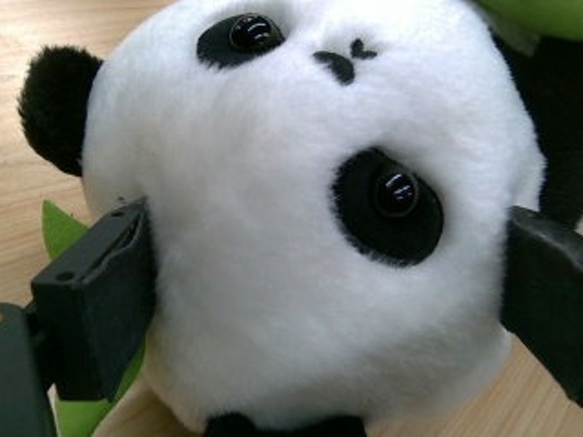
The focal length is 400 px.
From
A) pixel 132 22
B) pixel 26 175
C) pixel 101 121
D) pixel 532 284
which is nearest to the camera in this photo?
pixel 532 284

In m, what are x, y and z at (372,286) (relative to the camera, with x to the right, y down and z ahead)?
(0.015, 0.012, 0.072)

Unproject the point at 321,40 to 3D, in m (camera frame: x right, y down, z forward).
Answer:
(0.006, -0.038, 0.085)

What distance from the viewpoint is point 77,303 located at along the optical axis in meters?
0.060

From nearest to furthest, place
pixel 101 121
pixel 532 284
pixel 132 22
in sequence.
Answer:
pixel 532 284 → pixel 101 121 → pixel 132 22

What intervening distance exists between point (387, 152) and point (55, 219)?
3.86 inches

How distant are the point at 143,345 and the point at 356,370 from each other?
0.049 metres

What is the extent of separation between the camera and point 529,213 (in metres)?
0.078

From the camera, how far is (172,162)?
3.40 inches

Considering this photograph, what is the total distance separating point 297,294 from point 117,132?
0.054 metres

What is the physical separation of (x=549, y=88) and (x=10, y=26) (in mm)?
263

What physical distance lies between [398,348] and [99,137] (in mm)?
78

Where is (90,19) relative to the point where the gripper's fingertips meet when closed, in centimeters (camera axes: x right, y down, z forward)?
(-13.2, -12.7, 12.9)

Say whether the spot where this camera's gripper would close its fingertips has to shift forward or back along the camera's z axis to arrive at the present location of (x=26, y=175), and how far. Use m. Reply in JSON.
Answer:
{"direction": "forward", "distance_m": 0.048}

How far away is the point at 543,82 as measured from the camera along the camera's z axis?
0.097m

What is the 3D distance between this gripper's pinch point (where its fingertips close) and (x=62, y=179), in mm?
117

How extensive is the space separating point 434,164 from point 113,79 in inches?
2.74

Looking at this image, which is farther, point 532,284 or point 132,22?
point 132,22

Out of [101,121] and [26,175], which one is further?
[26,175]

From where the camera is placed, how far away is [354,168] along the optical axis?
0.074 meters

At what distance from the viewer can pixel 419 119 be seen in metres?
0.077

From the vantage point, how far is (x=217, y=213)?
0.083 m

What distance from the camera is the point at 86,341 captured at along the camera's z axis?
6.2 centimetres

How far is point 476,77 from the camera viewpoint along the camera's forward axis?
8.3 centimetres

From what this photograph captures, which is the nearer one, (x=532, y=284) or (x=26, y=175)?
(x=532, y=284)

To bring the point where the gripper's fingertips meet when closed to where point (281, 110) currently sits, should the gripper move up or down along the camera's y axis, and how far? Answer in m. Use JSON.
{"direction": "up", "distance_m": 0.024}

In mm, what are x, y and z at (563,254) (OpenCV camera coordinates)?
(44, 6, 66)
